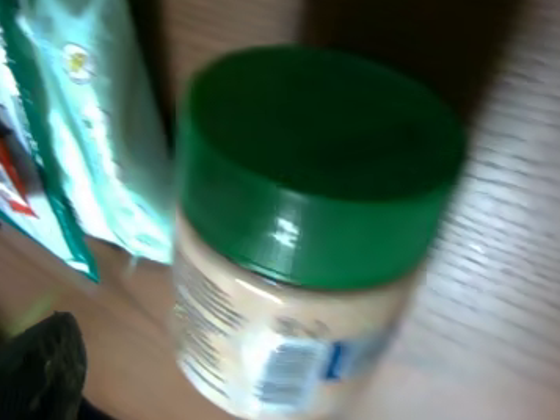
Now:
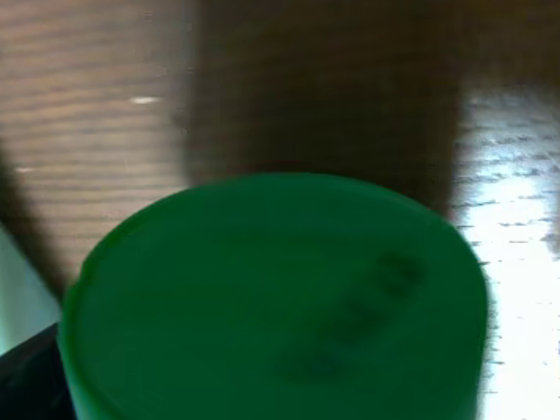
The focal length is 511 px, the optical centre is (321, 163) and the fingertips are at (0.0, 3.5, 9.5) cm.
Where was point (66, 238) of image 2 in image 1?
[183, 60]
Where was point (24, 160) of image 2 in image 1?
out of view
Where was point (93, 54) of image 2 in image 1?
out of view
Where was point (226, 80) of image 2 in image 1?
out of view
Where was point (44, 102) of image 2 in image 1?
out of view
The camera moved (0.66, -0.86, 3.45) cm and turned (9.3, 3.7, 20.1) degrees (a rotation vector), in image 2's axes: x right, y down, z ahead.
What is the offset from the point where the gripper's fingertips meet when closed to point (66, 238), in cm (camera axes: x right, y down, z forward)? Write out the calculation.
In image 1: (183, 60)
Lens distortion: small
Corrected for the turn = (183, 60) rotated by (-9.3, -3.7, -20.1) degrees = (136, 201)
Shift in x = 136 − 66 = 70 px
Pixels from centre = 136 − 321 = -185 px
Depth = (focal length × move right − pixels from centre × move ahead) / shift = (511 × 0.66 − (-185) × 3.45) / 70 = (337.26 − (-638.25)) / 70 = 975.51 / 70 = 13.9 cm
Right of the camera = (x − centre x) × depth / focal length = (66 − 321) × 13.9 / 511 = -6.9 cm
Down from the camera = (y − centre y) × depth / focal length = (238 − 163) × 13.9 / 511 = 2.0 cm
From the fingertips = (right, down, depth) − fingertips = (-6.9, 2.0, 13.9) − (0.0, 3.5, 9.5) = (-6.9, -1.5, 4.4) cm
Between the fingers? no
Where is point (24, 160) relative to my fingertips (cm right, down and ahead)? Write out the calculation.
In image 1: out of view, so can't triangulate
Depth by eye ≈ 12.9 cm
Right of the camera = (x − centre x) × depth / focal length = (24 − 321) × 12.9 / 511 = -7.5 cm
Down from the camera = (y − centre y) × depth / focal length = (160 − 163) × 12.9 / 511 = -0.1 cm
From the fingertips = (right, down, depth) − fingertips = (-7.5, -0.1, 12.9) − (0.0, 3.5, 9.5) = (-7.5, -3.6, 3.4) cm
Between the fingers? no
